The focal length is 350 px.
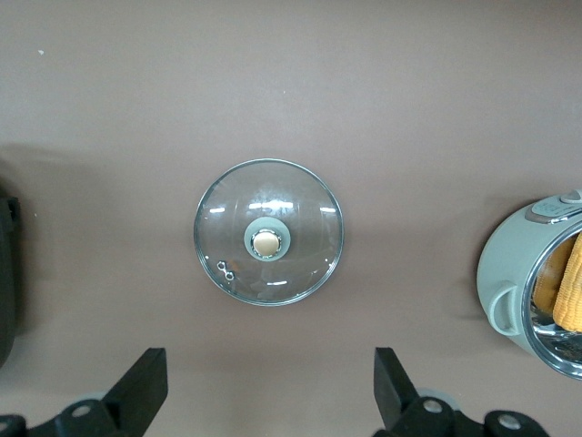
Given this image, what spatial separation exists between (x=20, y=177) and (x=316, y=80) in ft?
1.576

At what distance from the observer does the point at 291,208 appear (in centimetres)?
55.9

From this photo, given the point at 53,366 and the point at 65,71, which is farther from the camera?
the point at 53,366

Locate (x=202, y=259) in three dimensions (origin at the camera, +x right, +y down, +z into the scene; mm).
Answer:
(-146, 60, 562)

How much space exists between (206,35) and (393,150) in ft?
1.066

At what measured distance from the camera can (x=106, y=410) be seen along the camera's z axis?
0.348ft

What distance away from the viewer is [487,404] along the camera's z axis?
630mm

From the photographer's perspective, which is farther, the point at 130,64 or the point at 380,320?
the point at 380,320

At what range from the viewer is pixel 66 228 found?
0.559 m

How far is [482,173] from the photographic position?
0.553 metres

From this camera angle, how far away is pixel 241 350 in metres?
0.603

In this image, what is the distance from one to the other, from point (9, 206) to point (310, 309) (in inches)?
19.77

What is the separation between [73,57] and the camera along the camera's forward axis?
1.681ft

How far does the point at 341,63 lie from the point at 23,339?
689mm

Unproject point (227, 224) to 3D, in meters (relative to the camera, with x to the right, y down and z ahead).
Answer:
(-0.105, 0.003, 0.562)

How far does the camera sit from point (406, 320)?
598 mm

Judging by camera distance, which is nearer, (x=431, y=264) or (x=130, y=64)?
(x=130, y=64)

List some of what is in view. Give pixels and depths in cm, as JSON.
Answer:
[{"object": "lid", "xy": [269, 232], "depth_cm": 53.3}, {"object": "corn", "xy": [567, 290], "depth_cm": 48.1}, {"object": "pot", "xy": [509, 287], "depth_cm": 46.9}]
